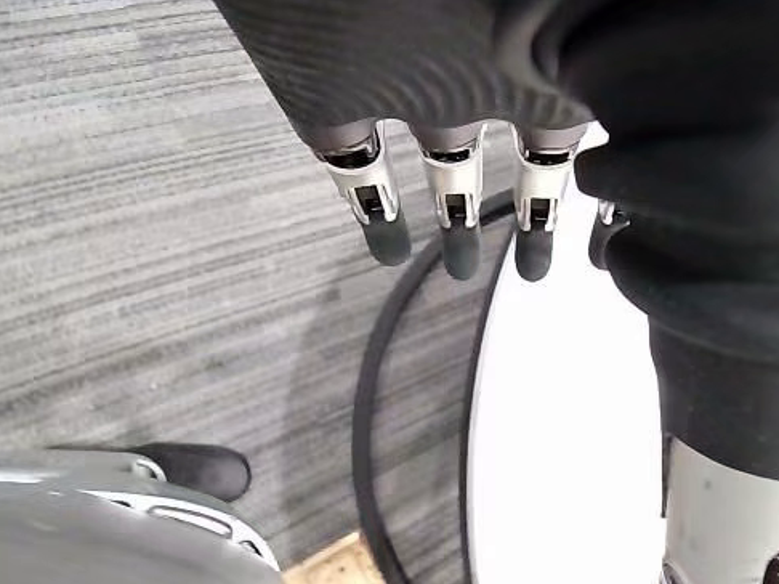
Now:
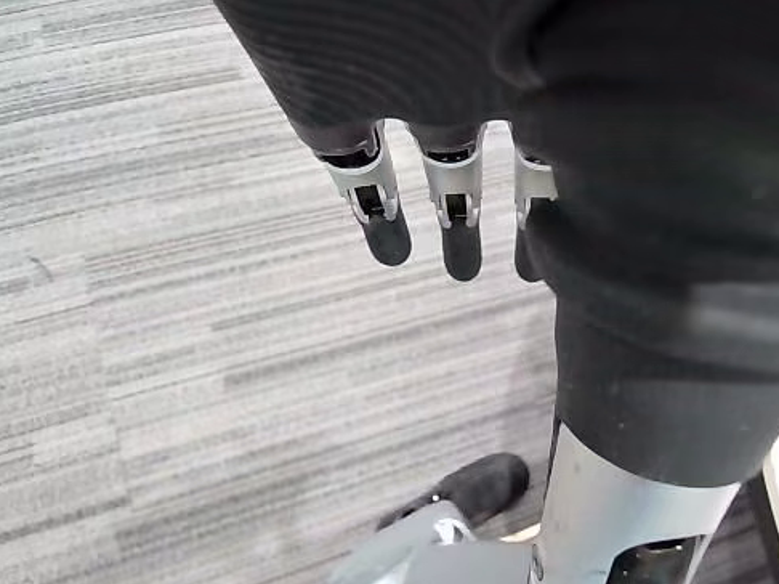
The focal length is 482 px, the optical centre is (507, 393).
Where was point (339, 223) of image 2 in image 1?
[14, 215]
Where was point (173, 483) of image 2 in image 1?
out of view
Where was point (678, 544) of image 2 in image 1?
on the gripper
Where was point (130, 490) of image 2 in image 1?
out of view
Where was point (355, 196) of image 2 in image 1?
on the gripper
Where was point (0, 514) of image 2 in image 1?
out of view
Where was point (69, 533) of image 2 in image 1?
out of view
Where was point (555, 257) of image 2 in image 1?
on the gripper
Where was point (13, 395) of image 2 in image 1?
out of view
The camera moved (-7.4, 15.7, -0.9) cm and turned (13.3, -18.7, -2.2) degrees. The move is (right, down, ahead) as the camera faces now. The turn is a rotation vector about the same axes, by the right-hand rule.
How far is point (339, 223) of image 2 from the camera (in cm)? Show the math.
Same point in image 1: (14, 215)
Lens distortion: small
With the camera's turn undone = (14, 215) rotated by (-13.3, 18.7, 2.2) degrees = (280, 347)
Shift in y = 347 - 223 = 124 px
Pixels from centre = 347 - 393 = -46 px
Depth = (focal length × move down - pixels from centre × move ahead) / shift = (482 × 15.7 - (-46) × (-0.9)) / 124 = (7567.4 - 41.4) / 124 = 7526 / 124 = 60.7 cm
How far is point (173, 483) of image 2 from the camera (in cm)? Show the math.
Same point in image 1: out of view, so can't triangulate
Depth by eye ≈ 52.5 cm
